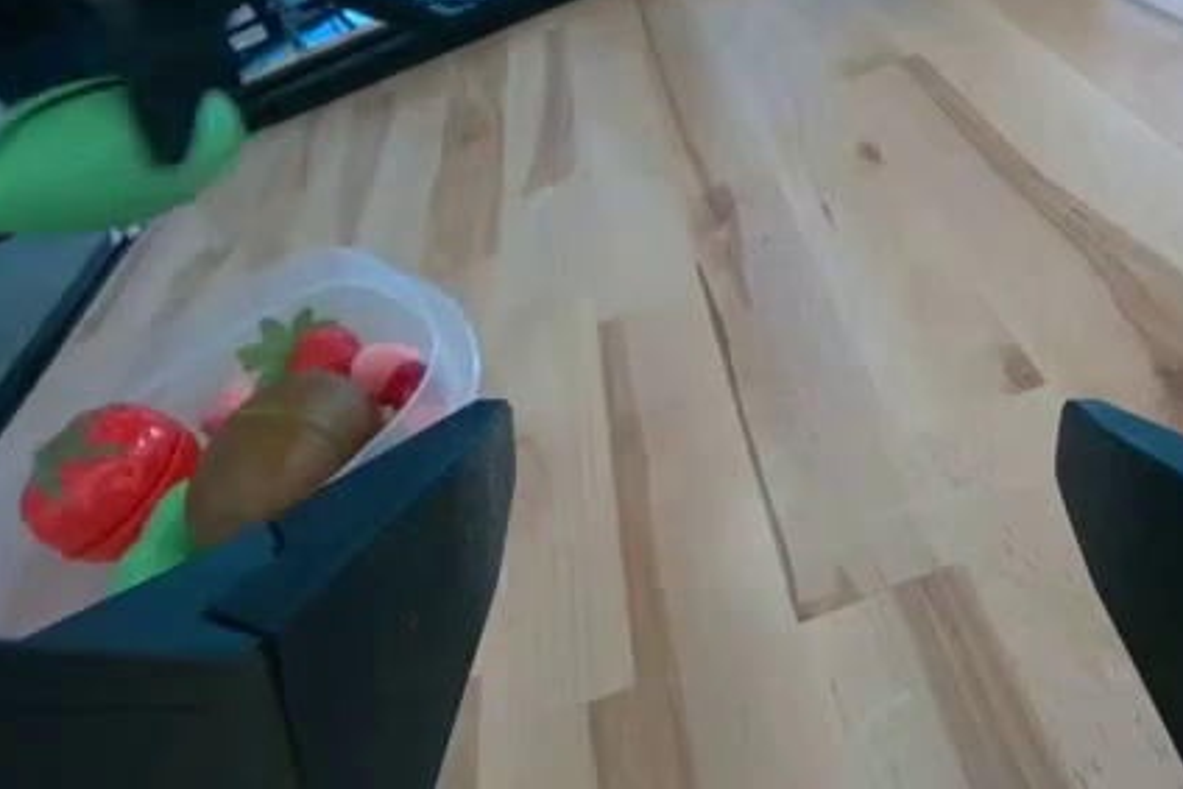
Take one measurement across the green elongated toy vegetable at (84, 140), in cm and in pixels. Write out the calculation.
Physical size: about 4.4 cm
Edge pixels: (83, 82), (88, 230)
Size in the image = sqrt((88 - 83)^2 + (230 - 82)^2) = 148 px
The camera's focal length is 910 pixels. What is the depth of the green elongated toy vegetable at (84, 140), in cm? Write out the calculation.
Distance from the camera = focal length * physical size / size in the image = 910 * 4.4 / 148 = 27.1 cm
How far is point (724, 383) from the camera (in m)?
0.30
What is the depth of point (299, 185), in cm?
57.6
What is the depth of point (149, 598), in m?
0.06
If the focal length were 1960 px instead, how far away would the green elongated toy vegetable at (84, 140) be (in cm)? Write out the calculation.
Distance from the camera = focal length * physical size / size in the image = 1960 * 4.4 / 148 = 58.3 cm
